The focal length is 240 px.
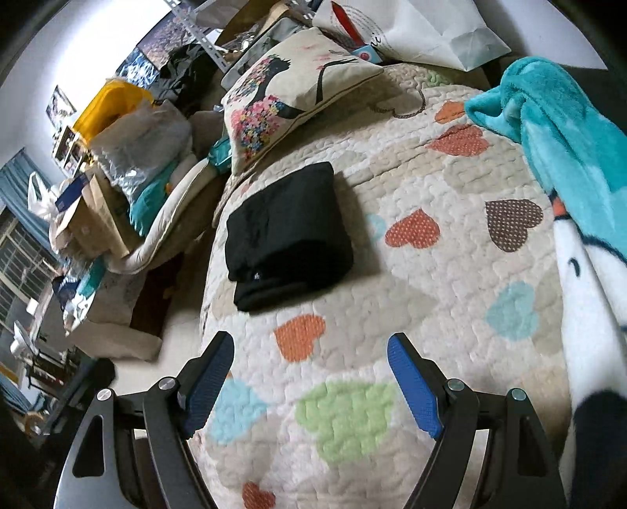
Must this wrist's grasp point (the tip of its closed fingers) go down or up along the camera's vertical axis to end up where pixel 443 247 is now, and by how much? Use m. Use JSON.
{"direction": "up", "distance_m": 0.059}

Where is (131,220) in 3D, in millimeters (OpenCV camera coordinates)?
(-585, -159, 619)

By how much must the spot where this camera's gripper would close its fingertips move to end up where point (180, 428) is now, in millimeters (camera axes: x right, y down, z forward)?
(-42, 14, -74)

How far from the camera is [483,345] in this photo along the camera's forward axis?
15.7 centimetres

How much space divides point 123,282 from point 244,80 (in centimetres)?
109.4

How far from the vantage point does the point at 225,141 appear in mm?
588

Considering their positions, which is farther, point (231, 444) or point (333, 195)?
point (333, 195)

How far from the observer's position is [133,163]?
0.586m

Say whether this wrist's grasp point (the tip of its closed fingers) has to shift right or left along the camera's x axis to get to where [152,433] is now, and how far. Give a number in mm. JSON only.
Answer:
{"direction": "left", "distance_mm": 48}

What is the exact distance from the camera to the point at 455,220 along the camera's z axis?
231mm

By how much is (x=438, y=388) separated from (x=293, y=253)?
0.644 ft

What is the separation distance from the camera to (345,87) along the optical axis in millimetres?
350

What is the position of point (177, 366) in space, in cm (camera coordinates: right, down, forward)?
(-58.2, 42.8, 88.1)

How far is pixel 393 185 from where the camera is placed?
307 mm

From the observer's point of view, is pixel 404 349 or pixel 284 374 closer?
pixel 404 349

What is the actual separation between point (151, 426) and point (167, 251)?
73.8cm

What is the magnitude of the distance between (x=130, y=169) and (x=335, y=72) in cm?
68.9

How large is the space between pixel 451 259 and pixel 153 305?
1338 millimetres

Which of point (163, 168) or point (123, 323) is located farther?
point (123, 323)

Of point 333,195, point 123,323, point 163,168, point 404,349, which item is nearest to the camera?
point 404,349

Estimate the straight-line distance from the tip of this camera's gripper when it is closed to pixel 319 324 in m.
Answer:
0.126

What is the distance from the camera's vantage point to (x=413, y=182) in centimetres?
28.9

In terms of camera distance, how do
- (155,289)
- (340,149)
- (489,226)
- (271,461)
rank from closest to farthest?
(271,461)
(489,226)
(340,149)
(155,289)

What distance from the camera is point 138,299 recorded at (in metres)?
1.026

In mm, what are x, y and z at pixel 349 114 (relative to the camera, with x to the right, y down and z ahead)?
(83, -329, 432)

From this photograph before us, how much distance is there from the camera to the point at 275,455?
0.183 meters

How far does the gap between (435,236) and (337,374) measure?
17.6cm
